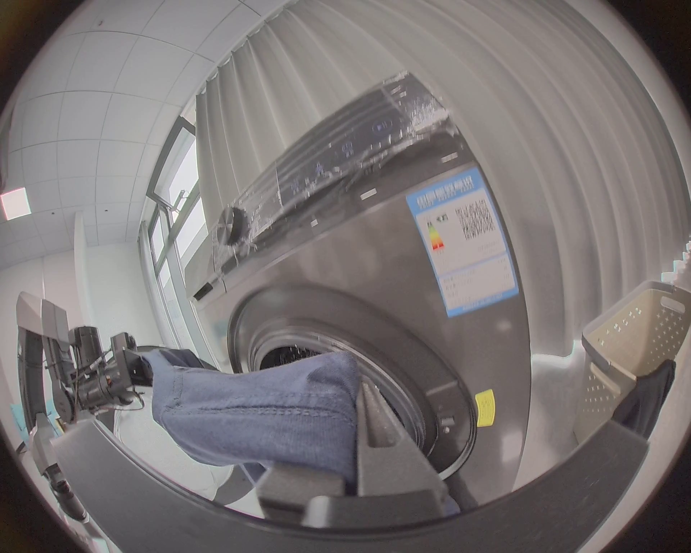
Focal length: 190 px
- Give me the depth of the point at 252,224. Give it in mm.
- 223 mm
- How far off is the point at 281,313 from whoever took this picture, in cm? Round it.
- 25 cm
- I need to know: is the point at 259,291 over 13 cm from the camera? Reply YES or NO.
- YES
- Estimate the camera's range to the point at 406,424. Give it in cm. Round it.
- 19 cm
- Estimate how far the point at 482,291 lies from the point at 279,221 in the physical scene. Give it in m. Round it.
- 0.21 m
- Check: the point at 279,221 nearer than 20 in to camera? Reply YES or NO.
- YES
